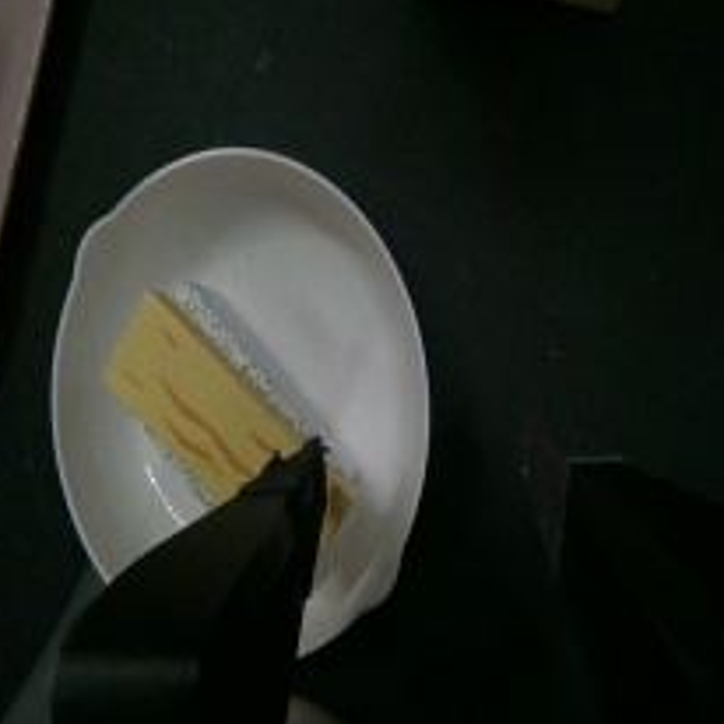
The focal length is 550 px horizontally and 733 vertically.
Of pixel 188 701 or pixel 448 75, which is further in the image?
pixel 448 75

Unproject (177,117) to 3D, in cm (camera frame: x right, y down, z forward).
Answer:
(-6.3, -6.3, 19.7)

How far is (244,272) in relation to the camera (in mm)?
188

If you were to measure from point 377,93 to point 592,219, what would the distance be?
0.076 m

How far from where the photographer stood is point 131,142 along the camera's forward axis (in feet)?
0.655

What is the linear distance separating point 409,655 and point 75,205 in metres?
0.165

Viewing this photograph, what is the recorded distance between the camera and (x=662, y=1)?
0.559ft

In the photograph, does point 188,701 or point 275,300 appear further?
point 275,300

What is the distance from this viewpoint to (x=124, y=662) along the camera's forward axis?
7.2 cm

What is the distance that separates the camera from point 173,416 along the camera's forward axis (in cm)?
16.4

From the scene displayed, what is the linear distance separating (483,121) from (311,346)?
3.08 inches

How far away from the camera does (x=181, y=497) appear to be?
0.188m

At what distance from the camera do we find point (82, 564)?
19.9 cm

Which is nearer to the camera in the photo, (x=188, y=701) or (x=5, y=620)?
(x=188, y=701)

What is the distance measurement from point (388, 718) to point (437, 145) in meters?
0.142

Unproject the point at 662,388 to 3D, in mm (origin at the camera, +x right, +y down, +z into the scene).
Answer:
(94, 6, 166)

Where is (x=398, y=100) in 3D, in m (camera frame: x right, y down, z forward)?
(0.012, -0.065, 0.184)

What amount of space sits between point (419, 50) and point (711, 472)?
13.8 cm

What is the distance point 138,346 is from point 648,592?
0.467 ft

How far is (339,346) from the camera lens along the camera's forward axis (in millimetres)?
181

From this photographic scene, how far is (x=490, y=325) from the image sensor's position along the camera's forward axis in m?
0.176
